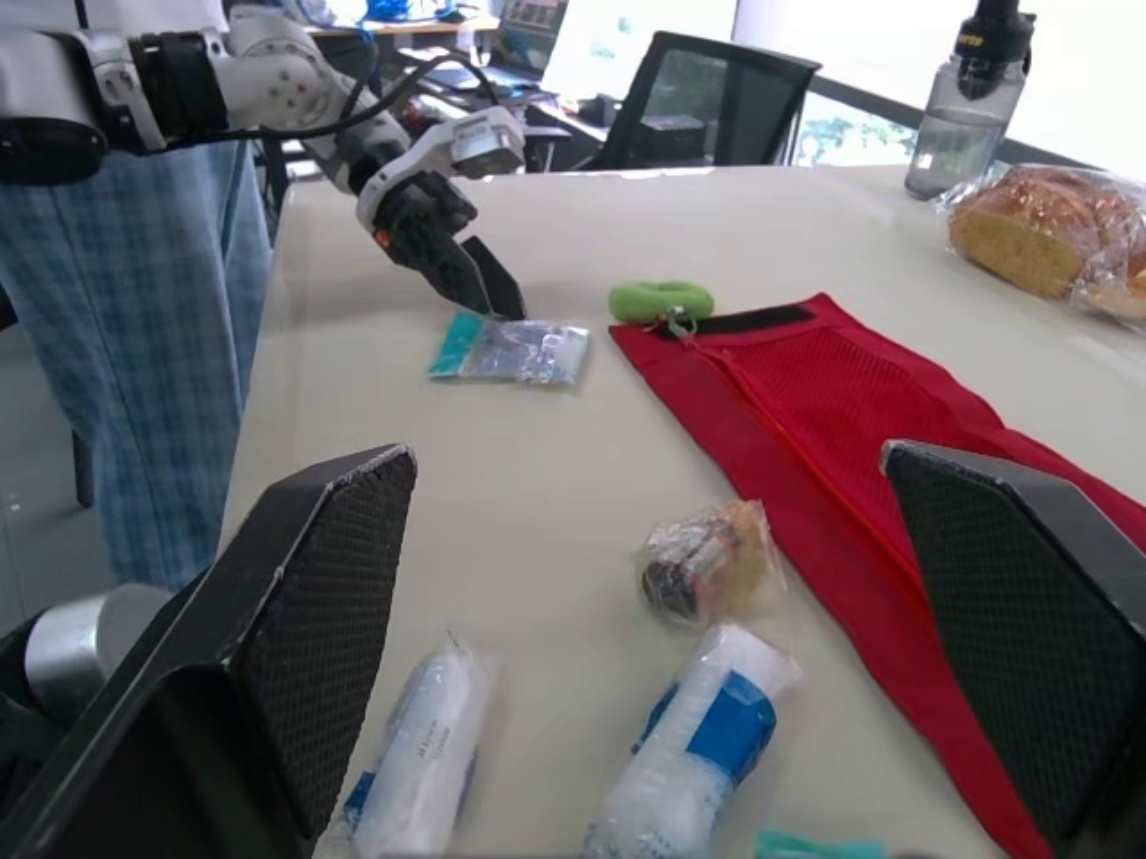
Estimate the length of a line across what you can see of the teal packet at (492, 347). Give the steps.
Physical size ≈ 9.4 cm
Opposite edges: (442, 345), (585, 353)
Apparent size = √((585 - 442)² + (353 - 345)²) = 143 px
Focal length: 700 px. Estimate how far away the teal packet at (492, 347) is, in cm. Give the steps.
Distance = focal length × physical size / apparent size = 700 × 9.4 / 143 = 46.0 cm
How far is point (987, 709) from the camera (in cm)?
7.8
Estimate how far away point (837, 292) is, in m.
0.550
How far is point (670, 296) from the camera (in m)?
0.484
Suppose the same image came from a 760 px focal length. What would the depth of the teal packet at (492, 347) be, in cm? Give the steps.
Distance = focal length × physical size / apparent size = 760 × 9.4 / 143 = 50.0 cm
